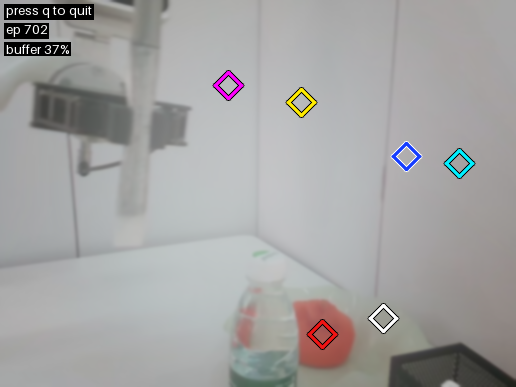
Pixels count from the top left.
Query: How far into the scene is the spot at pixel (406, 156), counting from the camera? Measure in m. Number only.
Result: 0.627
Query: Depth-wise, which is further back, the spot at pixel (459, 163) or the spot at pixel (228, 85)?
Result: spot at pixel (228, 85)
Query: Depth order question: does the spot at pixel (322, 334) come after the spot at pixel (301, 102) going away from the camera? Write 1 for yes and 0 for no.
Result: 0
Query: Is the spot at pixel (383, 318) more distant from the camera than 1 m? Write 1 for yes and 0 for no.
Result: 0
